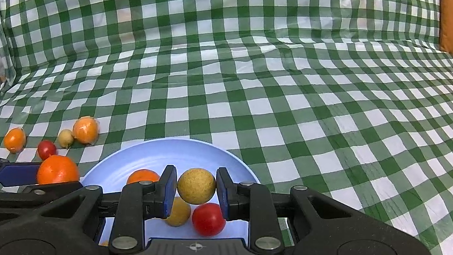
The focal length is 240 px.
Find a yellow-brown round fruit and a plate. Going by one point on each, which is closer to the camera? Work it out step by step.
Yellow-brown round fruit: pixel (196, 186), depth ≈ 12.5 cm
Plate: pixel (173, 154), depth ≈ 28.5 cm
Compare the depths: 12.5 < 28.5
Closer to the camera: yellow-brown round fruit
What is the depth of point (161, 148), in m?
0.287
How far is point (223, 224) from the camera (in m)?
0.204
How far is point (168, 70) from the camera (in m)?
0.466
